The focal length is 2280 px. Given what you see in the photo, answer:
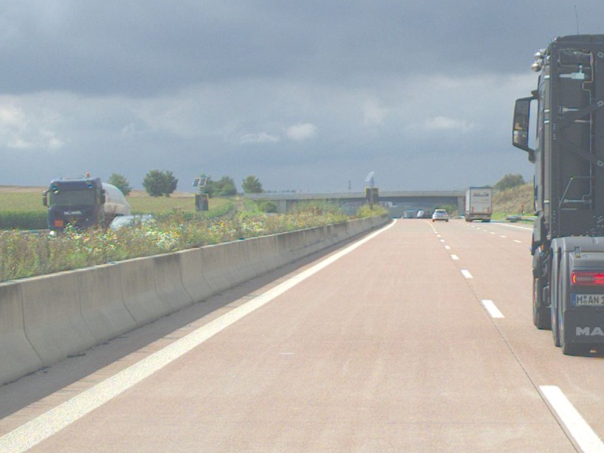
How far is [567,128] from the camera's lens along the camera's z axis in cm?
2625

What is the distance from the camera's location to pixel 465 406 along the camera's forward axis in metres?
17.4

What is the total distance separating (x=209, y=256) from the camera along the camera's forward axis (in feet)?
120

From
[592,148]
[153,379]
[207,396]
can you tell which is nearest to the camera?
[207,396]

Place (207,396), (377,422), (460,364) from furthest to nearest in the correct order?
(460,364) > (207,396) > (377,422)

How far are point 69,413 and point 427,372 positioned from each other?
200 inches

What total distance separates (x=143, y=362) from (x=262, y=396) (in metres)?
3.70

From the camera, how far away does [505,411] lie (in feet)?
55.9

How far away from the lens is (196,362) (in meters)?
22.0

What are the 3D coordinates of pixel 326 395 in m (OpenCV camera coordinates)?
(0.20, 1.36, 18.43)

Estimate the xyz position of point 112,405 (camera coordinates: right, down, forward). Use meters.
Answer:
(-1.43, 1.35, 17.32)

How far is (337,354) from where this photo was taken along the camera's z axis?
76.8ft

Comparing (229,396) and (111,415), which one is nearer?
(111,415)

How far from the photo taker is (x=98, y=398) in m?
18.0

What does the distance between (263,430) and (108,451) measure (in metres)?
1.61

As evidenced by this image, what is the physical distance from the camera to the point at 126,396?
18.2 meters

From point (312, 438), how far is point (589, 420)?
2.43 m

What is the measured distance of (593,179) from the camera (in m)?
25.7

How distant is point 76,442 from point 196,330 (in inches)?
493

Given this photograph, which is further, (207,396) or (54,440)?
(207,396)

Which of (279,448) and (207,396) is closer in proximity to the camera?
(279,448)

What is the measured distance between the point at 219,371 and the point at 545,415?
4.91m

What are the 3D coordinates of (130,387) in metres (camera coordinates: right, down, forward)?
(-1.42, 1.32, 18.93)
